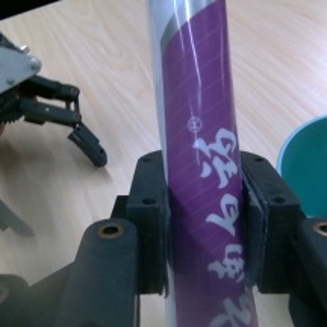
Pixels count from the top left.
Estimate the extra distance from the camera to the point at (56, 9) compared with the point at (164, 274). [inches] Around 16.9 inches, I think.
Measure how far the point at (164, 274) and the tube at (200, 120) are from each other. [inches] roughly 1.6 inches
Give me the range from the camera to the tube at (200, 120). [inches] Roughly 3.3 inches.
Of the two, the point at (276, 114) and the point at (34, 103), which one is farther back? The point at (276, 114) sits farther back.
